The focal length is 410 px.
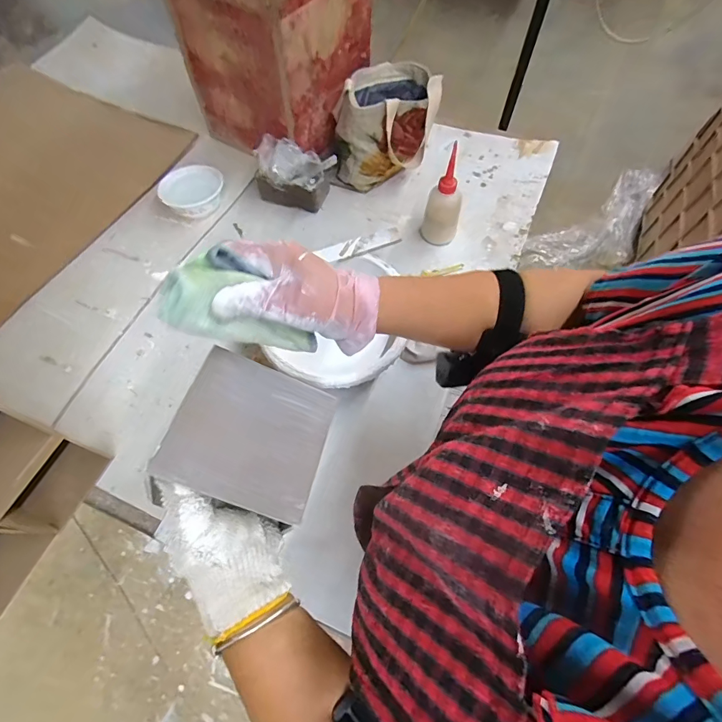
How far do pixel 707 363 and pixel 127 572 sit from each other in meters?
0.624

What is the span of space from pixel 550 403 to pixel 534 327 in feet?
0.433

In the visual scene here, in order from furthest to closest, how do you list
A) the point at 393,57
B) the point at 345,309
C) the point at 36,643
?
the point at 393,57 > the point at 36,643 > the point at 345,309

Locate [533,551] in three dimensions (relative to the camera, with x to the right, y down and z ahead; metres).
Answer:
(0.068, 0.075, 0.162)

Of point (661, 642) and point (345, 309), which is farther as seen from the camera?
point (345, 309)

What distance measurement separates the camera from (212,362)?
1.059 ft

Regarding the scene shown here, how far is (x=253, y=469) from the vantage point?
0.975 ft

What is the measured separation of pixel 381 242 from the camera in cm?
62.9

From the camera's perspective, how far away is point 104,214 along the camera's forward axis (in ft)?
2.580

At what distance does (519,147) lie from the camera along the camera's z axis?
2.824ft

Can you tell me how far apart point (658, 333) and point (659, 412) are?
48mm

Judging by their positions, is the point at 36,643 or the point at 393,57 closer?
the point at 36,643

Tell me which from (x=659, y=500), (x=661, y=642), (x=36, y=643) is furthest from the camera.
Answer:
(x=36, y=643)

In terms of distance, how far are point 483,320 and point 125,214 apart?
73.4 cm

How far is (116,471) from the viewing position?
59.2 centimetres

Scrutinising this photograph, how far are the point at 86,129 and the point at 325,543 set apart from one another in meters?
0.968

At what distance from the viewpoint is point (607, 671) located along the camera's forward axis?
0.138 m

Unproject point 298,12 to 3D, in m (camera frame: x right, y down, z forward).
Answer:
(-0.091, -0.511, 0.607)

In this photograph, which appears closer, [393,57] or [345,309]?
[345,309]

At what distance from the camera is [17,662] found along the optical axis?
1.629 ft

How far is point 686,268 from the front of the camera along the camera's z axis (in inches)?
9.52

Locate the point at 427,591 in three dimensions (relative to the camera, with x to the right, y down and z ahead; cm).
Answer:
(3.3, 11.6, 20.8)
